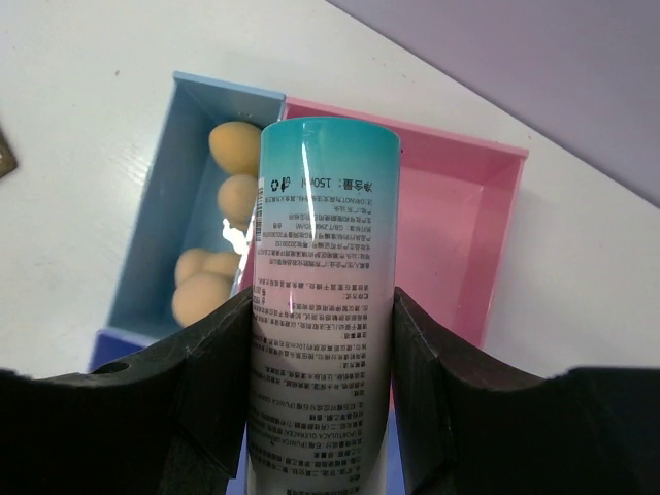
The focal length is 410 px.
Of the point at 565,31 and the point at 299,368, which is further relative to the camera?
the point at 565,31

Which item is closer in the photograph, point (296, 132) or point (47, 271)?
point (296, 132)

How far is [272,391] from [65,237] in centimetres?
30.4

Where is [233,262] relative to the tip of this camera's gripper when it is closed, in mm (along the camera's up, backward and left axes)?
(7, -129, 66)

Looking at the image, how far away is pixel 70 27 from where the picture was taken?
0.340 meters

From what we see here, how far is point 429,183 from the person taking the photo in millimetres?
308

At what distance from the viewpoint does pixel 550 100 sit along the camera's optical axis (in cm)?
27.2

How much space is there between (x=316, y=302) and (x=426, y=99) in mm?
260

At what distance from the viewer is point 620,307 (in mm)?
297

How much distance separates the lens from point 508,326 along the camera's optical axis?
0.301 m

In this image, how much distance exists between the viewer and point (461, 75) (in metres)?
0.309

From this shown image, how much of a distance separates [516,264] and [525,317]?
4.0 centimetres

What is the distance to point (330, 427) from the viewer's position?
0.103 metres

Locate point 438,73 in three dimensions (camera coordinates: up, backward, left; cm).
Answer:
(13.5, -31.9, -7.9)

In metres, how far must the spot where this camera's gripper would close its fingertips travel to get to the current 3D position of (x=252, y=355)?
0.039

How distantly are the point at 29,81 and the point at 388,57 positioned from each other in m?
0.302

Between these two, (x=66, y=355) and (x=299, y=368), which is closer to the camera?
(x=299, y=368)

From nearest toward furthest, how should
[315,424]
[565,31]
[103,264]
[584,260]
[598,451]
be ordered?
[598,451] < [315,424] < [565,31] < [584,260] < [103,264]

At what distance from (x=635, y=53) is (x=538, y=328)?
18.7 centimetres

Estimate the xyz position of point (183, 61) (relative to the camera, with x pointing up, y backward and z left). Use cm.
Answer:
(15.1, -33.2, 12.9)

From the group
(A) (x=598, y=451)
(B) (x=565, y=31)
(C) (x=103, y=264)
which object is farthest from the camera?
(C) (x=103, y=264)

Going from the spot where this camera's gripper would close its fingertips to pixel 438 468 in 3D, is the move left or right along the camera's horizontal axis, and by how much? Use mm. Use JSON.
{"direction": "right", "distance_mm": 23}

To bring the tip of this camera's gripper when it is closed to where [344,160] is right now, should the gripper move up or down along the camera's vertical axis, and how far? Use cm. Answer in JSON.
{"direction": "up", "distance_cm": 4.1}

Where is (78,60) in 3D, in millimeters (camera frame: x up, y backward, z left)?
(155, -337, 219)

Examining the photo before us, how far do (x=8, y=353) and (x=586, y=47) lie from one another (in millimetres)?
457

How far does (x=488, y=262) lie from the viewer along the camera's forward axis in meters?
0.252

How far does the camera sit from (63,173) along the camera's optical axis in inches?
13.02
